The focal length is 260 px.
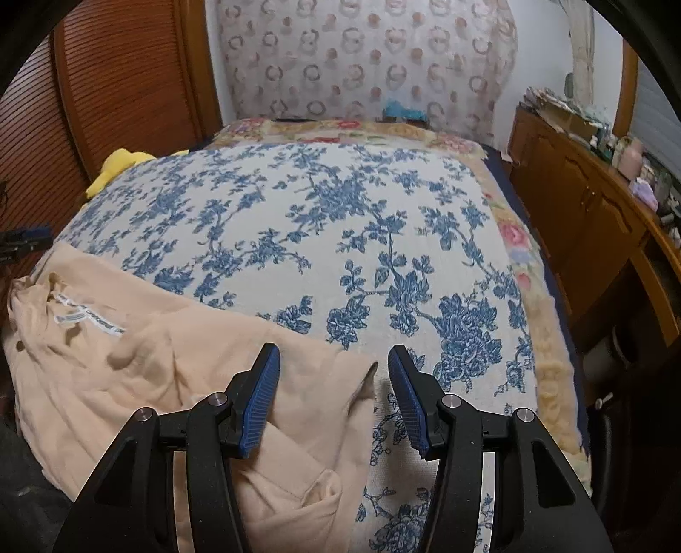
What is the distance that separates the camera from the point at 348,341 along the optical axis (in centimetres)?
15.0

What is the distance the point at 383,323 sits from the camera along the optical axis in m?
0.156

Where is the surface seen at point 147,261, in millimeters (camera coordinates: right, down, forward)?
(-178, -20, 205)

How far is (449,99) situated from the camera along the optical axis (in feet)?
4.744

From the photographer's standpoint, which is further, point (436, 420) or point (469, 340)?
point (469, 340)

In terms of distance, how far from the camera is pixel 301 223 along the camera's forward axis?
0.223 metres

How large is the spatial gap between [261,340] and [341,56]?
6.965 feet

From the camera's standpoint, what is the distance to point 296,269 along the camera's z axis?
0.189m

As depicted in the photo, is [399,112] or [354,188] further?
[399,112]

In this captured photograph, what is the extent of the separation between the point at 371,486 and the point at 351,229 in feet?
0.608

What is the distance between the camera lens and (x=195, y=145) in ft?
3.685

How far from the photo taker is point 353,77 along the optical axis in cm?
152.5

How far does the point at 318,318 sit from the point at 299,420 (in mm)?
68

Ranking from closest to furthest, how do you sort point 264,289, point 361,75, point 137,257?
point 264,289, point 137,257, point 361,75

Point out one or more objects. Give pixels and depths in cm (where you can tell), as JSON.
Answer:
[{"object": "wooden sideboard", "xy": [588, 199]}, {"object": "floral-covered headboard", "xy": [366, 55]}, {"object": "garment", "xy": [148, 366], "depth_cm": 11.6}]

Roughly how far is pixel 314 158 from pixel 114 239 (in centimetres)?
28.1

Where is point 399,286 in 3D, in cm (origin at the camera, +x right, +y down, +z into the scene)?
(4.5, 0.3, 17.4)

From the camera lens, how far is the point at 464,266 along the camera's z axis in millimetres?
184
